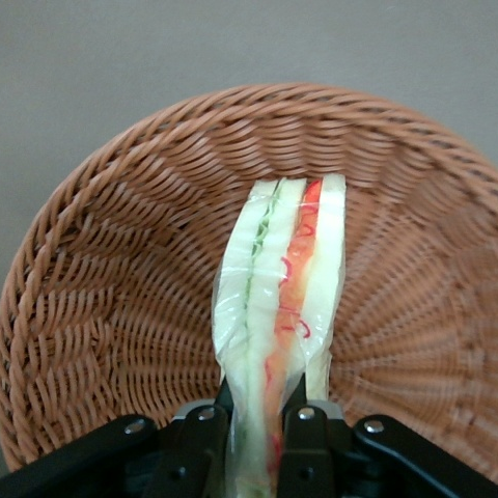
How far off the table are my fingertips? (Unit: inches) The tool tip's height over the table is 3.6 inches.
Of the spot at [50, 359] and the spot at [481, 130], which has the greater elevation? The one that's higher is the spot at [50, 359].
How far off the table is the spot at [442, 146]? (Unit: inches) Relative to the table, the height of the spot at [442, 146] is 2.1 inches.
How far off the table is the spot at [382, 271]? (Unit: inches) Relative to the table, the height of the spot at [382, 271] is 0.6 inches.
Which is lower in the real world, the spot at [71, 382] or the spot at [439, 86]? Of the spot at [71, 382] and the spot at [439, 86], the spot at [439, 86] is lower.
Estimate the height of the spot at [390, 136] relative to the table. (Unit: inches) Measured up from the table, the spot at [390, 136] is at 2.0 inches.
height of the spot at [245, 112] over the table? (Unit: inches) Measured up from the table, the spot at [245, 112] is at 2.0 inches.
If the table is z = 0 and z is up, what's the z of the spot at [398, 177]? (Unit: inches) Relative to the table, the height of the spot at [398, 177] is 1.3 inches.
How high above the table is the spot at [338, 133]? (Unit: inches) Relative to the table, the height of the spot at [338, 133] is 1.7 inches.
